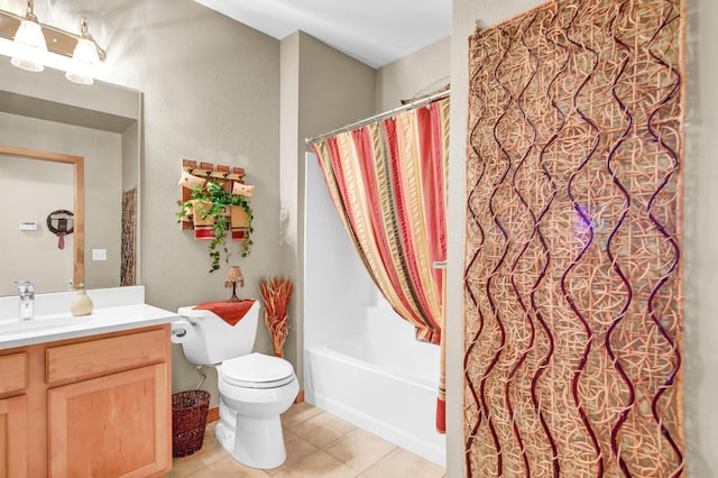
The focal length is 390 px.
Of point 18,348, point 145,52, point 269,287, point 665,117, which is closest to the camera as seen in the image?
point 665,117

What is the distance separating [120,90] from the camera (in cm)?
213

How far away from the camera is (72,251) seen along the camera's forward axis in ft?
6.61

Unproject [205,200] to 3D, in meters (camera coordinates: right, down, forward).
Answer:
(-0.95, -0.24, 2.39)

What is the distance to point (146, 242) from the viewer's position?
226 centimetres

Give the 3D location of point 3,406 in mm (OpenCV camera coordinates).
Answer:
(-1278, 603, 1393)

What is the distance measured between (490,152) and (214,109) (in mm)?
1883

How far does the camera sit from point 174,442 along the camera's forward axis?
2.09 m

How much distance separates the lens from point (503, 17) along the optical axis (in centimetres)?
142

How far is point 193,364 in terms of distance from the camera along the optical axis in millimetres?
2377

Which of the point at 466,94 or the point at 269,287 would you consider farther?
the point at 269,287

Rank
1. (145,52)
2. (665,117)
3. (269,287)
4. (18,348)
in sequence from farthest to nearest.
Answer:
(269,287), (145,52), (18,348), (665,117)

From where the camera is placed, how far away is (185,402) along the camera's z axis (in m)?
2.32

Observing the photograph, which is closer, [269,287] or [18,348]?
[18,348]

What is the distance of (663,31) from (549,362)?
3.38 feet

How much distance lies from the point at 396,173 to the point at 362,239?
509mm

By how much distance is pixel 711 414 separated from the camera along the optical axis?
1038 millimetres

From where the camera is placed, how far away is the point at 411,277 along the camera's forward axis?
7.66 ft

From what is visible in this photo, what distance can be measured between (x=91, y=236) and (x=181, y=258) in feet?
1.59

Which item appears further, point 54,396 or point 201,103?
point 201,103

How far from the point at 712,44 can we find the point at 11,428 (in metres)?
2.53

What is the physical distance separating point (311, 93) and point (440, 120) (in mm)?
1223

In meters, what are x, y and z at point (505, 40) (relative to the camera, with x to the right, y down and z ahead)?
(0.53, -0.71, 1.39)
